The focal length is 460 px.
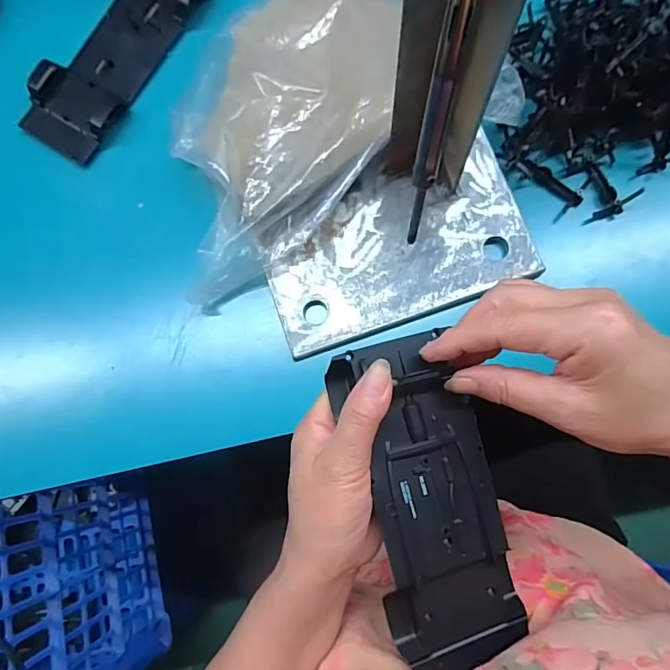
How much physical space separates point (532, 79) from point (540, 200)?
9.1 centimetres

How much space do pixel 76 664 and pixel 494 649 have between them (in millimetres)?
517

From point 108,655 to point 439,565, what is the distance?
1.826ft

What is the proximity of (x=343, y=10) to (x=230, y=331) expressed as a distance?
9.56 inches

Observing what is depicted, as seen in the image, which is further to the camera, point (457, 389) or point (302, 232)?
point (302, 232)

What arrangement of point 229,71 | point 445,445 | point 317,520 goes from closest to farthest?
point 317,520, point 445,445, point 229,71

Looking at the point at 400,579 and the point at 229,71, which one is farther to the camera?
the point at 229,71

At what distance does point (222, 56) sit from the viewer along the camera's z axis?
14.74 inches

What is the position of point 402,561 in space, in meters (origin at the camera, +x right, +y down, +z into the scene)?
(0.036, 0.121, 0.236)

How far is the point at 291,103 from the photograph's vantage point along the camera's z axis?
13.68 inches

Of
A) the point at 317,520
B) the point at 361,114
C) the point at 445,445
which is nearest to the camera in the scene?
the point at 317,520

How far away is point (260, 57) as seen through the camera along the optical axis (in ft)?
1.206

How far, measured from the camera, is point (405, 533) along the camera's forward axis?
0.789 feet

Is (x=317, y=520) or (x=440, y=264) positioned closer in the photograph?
(x=317, y=520)

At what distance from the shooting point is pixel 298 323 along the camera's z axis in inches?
13.88

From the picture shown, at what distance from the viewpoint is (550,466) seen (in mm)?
493

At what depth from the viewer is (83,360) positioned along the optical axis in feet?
1.176

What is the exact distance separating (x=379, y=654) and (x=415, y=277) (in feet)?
0.827

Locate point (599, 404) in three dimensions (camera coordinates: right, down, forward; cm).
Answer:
(11.6, 3.1, 20.3)

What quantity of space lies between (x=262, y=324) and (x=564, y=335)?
0.219 metres

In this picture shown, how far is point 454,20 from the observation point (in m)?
0.201

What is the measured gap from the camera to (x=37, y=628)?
467 millimetres

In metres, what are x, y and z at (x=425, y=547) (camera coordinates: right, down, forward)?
(0.049, 0.115, 0.241)
